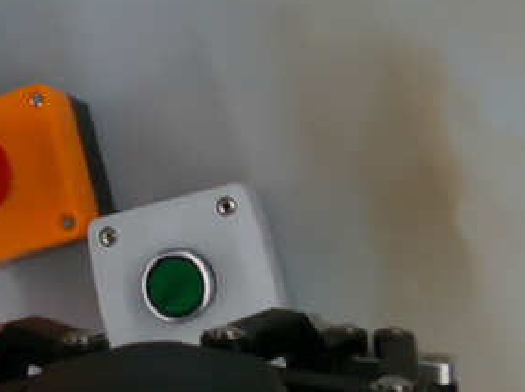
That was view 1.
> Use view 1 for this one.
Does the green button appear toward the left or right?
left
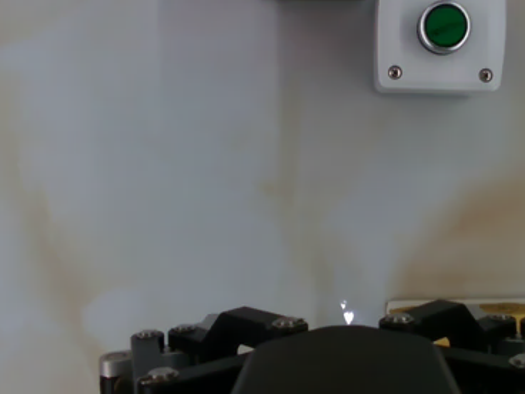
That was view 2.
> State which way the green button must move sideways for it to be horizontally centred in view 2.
left
